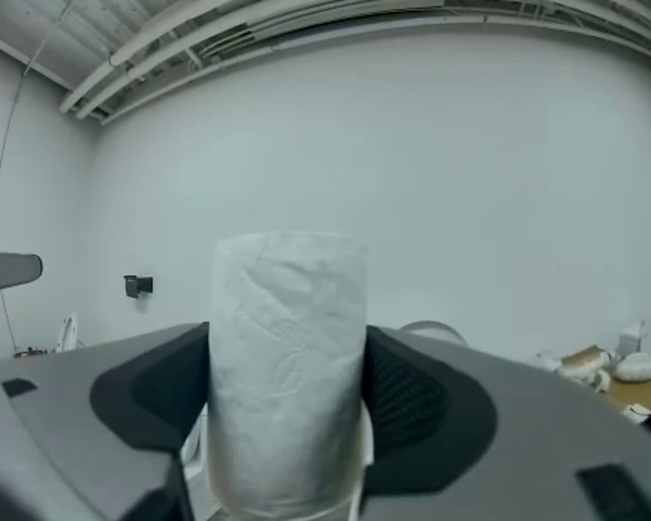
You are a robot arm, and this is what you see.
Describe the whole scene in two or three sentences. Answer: A white, cylindrical roll that looks like paper towel is held upright between two grey gripper jaws with black pads. Behind it is a large, plain pale wall, with white pipes running along the ceiling. Some cluttered items are partly visible at the right edge.
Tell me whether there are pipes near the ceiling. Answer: Yes, several white pipes run along the ceiling.
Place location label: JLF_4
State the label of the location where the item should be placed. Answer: JLF_4
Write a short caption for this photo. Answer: Gripper holding a white paper roll
does the new roll located at <291, 358> sit closer to the lens than the surface at <86, 123> does
Write 1 for yes and 0 for no. Answer: 1
